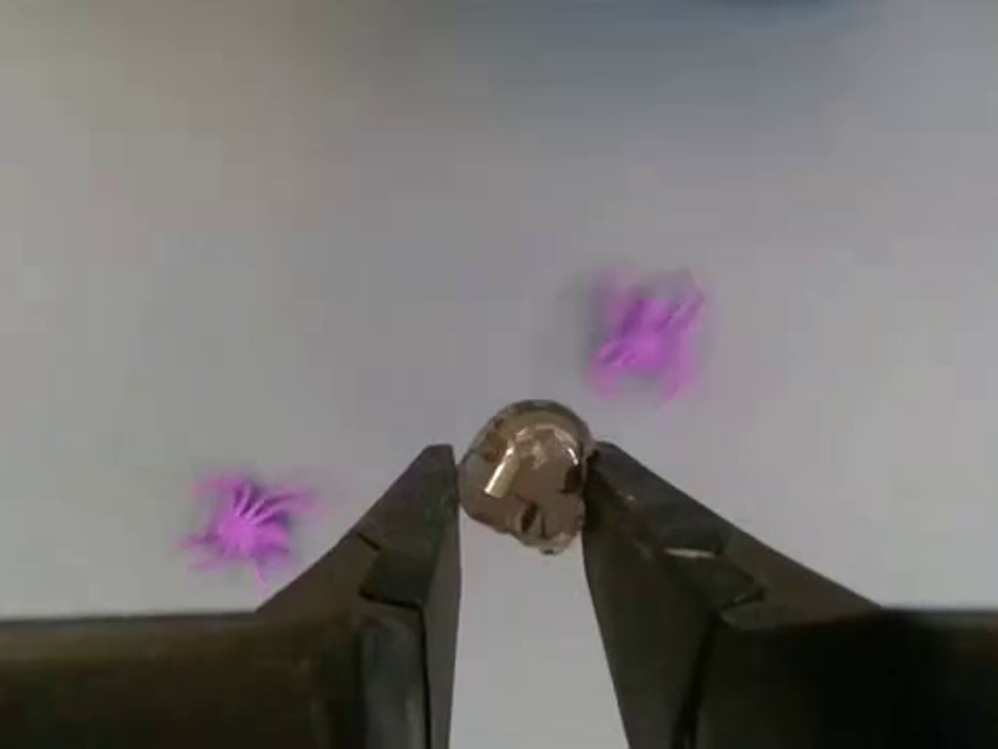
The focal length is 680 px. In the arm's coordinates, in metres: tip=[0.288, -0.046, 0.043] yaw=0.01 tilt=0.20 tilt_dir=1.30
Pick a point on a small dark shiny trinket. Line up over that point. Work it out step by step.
Small dark shiny trinket: at (531, 469)
Spot straight below the gripper: (515, 490)
Offset right in the picture ≈ 0.000 m
Offset up in the picture ≈ 0.006 m
Picture right, in the arm's axes = (cos(yaw), sin(yaw)) = (cos(0.01), sin(0.01)) = (1.000, 0.010)
Picture up, in the arm's axes = (-sin(yaw), cos(yaw)) = (-0.010, 1.000)
Move = offset right · picture right + offset up · picture up = 0.000 · (1.000, 0.010) + 0.006 · (-0.010, 1.000) = (0.000, 0.006) m
Goal = tip + move = (0.288, -0.046) + (0.000, 0.006) = (0.288, -0.040) m
Distance to move = √(0.000² + 0.006²) = 0.006 m
Lined up before the move (within 0.02 m)? 0.006 < 0.02, so yes
